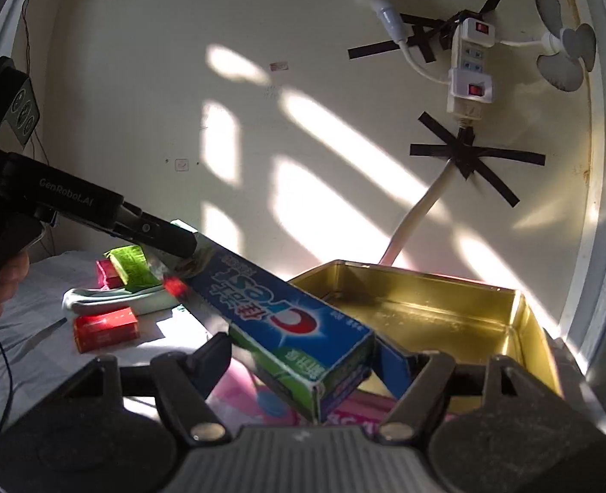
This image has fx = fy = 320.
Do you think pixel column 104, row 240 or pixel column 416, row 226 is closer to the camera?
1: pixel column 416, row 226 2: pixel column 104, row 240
1
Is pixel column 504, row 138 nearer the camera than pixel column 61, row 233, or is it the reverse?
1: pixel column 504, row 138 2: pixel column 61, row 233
1
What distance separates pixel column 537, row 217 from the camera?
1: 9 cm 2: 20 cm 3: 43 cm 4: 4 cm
3
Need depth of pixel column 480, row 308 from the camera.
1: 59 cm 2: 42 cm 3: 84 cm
2
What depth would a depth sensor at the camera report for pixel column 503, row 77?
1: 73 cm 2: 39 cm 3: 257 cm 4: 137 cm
2
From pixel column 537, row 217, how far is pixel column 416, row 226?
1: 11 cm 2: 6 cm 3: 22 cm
3
